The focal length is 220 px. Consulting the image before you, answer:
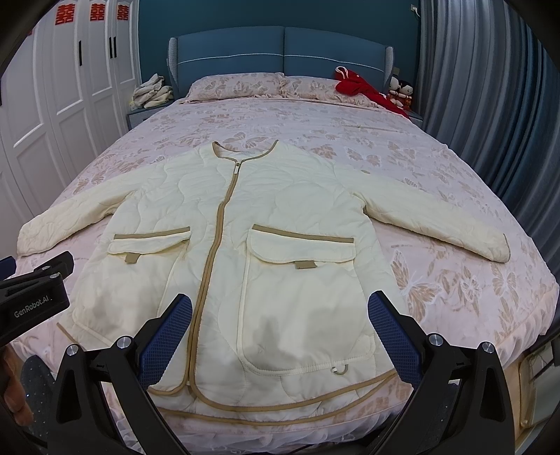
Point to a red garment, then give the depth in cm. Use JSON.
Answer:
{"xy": [363, 87], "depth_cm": 120.9}

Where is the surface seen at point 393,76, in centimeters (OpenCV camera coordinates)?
(107.4, -152.8, 146.3)

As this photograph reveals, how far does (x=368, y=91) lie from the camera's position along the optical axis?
1241 millimetres

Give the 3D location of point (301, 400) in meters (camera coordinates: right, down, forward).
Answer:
(0.020, 0.171, 0.177)

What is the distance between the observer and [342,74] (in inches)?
51.14

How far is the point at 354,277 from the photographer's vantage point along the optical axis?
274 millimetres

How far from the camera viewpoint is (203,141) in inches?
25.80

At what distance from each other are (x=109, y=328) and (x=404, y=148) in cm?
103.2

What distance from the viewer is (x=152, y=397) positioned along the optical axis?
0.156 m

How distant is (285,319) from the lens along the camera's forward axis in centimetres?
23.1

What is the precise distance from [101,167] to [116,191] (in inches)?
13.85

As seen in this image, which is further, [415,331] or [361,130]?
[361,130]

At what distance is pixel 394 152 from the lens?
678 millimetres

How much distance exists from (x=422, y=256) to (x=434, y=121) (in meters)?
1.789

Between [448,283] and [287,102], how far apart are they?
1262 millimetres

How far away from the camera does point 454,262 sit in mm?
321

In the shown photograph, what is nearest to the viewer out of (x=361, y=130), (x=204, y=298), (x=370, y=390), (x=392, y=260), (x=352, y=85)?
(x=370, y=390)

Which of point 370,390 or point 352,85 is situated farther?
point 352,85
